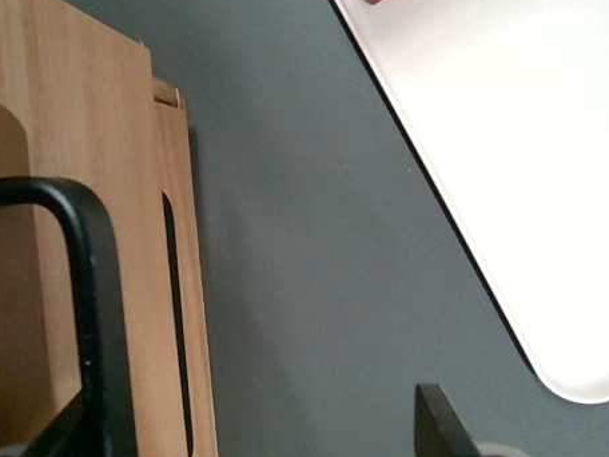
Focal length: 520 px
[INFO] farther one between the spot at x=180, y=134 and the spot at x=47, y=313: spot at x=180, y=134
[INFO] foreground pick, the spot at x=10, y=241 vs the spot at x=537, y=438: spot at x=10, y=241
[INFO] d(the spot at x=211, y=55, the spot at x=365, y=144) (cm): 14.0
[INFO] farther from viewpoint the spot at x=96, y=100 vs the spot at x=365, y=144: spot at x=365, y=144
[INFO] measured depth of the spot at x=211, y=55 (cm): 39.9
